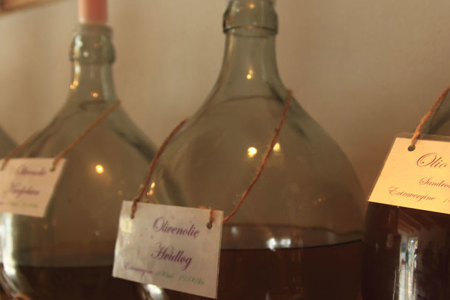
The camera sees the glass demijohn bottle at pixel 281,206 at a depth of 679 mm.
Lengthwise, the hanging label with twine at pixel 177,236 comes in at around 219 mm.
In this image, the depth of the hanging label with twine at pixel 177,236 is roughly 654 mm.
